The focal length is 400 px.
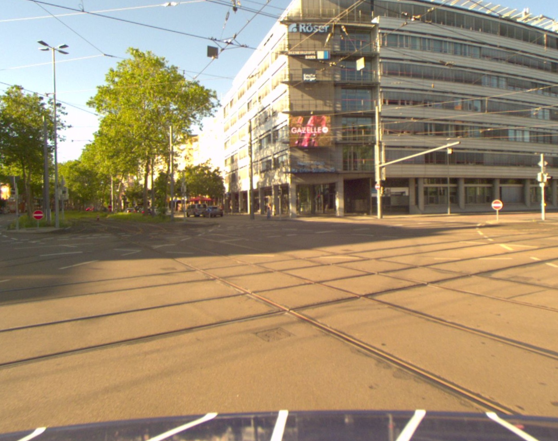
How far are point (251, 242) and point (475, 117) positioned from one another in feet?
134

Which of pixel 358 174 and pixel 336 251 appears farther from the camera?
pixel 358 174

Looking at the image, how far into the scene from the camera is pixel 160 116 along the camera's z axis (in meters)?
40.7

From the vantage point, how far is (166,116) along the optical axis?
39.0m

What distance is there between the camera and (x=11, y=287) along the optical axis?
29.3 feet

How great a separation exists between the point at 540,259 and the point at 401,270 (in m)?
5.04

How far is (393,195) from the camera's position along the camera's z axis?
47.1 meters

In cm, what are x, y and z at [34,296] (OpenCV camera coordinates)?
(-476, 148, 804)

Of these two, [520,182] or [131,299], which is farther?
[520,182]

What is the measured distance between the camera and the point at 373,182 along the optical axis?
46.6 meters

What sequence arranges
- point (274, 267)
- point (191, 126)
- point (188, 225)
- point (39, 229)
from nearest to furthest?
point (274, 267) → point (39, 229) → point (188, 225) → point (191, 126)

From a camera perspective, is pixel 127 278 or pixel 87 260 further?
pixel 87 260

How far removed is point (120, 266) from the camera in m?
11.8

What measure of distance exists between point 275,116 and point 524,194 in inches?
1364

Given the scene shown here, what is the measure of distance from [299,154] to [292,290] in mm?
37073

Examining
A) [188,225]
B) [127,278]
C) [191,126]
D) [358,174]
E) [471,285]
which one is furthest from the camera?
[191,126]

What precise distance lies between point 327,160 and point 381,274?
35582 millimetres

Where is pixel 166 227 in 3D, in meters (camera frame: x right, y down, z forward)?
(-8.57, 0.49, 31.20)

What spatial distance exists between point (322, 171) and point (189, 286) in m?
35.7

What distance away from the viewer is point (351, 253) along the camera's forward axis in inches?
560

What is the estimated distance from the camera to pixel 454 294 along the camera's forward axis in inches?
311

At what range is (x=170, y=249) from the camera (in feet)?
53.3

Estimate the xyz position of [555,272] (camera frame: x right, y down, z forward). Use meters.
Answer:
(6.87, 1.28, 9.96)
